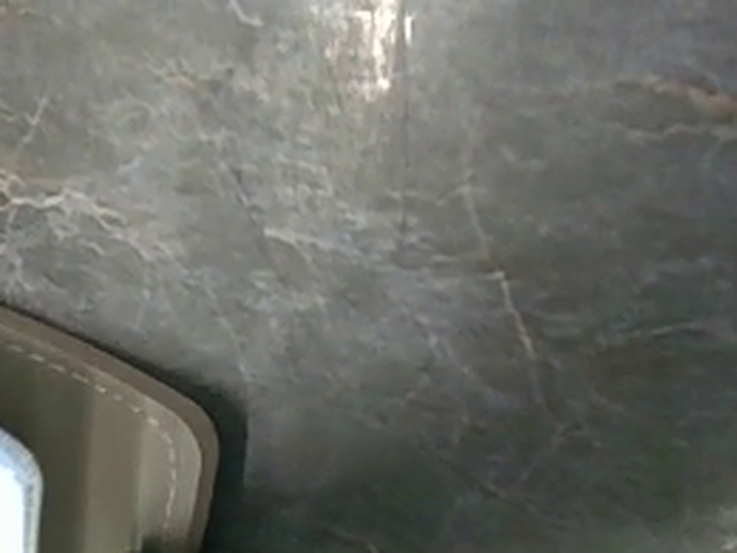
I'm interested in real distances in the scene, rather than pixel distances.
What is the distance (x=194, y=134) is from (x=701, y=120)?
4.5 cm

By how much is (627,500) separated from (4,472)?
0.233 ft

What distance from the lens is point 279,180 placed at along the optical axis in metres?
0.116

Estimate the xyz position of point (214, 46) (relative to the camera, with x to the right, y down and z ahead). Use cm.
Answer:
(-1.4, -2.0, 11.1)

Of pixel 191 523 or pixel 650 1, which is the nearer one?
pixel 650 1

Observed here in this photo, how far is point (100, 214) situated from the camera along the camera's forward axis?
12.6cm

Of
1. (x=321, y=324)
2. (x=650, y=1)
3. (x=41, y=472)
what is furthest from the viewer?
(x=41, y=472)

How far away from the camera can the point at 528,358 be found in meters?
0.114

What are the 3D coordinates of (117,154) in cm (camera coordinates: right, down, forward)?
(-2.5, -1.2, 12.2)

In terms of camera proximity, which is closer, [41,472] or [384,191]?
[384,191]

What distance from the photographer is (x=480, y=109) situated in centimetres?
10.4

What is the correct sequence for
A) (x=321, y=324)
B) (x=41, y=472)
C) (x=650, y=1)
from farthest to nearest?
(x=41, y=472)
(x=321, y=324)
(x=650, y=1)

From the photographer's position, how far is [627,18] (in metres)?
0.096

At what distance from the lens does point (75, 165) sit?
0.408 ft

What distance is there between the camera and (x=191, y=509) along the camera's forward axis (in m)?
0.135

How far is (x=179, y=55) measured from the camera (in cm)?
11.3

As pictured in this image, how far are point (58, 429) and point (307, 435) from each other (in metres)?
0.032

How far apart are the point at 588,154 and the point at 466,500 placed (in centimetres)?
4.0

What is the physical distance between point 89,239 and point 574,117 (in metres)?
0.053

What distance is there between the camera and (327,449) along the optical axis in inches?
5.09

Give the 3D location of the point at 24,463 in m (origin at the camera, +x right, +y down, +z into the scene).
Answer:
(-0.041, 0.022, 0.140)
